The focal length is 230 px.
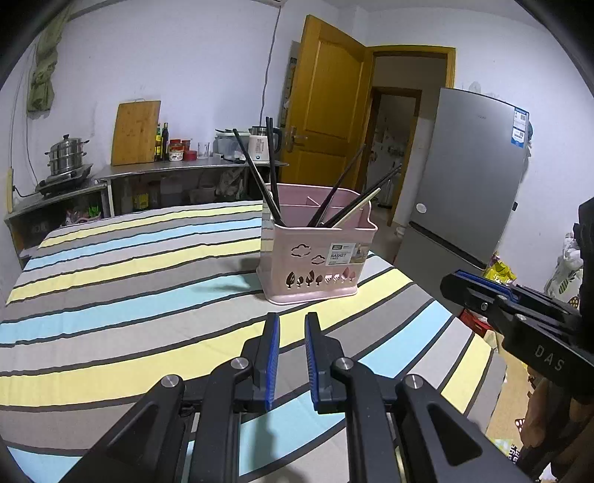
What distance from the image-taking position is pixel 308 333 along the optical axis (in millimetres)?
102

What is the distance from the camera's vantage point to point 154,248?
0.362 m

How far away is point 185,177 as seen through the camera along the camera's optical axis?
1.384 m

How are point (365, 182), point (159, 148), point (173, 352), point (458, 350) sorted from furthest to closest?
point (365, 182), point (159, 148), point (458, 350), point (173, 352)

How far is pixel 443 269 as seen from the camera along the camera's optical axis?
969mm

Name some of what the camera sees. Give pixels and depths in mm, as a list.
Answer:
- pale chopstick (365, 200): 253 mm

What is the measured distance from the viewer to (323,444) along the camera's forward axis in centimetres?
14.6

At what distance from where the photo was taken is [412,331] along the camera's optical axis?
280mm

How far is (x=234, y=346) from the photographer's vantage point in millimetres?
227

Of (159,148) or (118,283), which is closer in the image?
(118,283)

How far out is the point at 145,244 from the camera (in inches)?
14.62

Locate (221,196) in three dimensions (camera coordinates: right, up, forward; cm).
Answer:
(-51.7, 44.4, 152.3)

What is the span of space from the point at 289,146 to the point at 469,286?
155.9cm

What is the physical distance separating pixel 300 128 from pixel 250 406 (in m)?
1.676

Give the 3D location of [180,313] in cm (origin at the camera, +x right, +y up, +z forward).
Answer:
(-13.9, -6.6, 25.1)

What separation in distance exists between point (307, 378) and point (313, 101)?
1.706m

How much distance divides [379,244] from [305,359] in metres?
2.333
